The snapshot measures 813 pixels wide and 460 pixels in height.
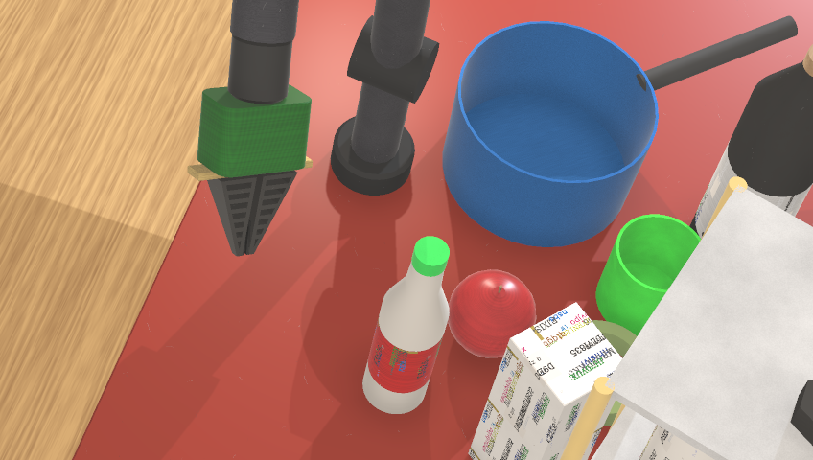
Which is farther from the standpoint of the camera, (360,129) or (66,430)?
(66,430)

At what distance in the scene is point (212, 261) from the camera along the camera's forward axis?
6.143ft

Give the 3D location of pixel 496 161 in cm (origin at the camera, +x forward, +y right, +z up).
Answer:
(185.2, 8.5, 6.5)

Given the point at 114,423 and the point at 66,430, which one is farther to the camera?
the point at 66,430

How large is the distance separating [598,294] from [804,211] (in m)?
0.262

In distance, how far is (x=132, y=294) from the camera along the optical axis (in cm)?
294.8

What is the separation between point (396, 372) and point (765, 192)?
388mm

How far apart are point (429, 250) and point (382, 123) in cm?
26.7

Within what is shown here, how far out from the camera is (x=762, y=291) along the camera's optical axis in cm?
108.3

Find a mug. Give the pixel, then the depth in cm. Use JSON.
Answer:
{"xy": [649, 263], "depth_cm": 193.6}

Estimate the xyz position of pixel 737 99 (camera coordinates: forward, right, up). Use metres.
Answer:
(2.084, 0.355, 0.140)

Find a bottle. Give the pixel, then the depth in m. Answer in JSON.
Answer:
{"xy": [408, 332], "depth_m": 1.691}

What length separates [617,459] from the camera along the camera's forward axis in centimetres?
127.5

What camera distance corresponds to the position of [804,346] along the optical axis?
3.498 ft

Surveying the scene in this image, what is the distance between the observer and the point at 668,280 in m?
1.932

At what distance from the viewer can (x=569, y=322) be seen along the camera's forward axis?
1.640 m

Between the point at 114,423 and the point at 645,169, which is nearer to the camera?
the point at 114,423

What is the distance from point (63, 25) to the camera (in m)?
3.221

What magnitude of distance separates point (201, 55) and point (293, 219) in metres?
1.363
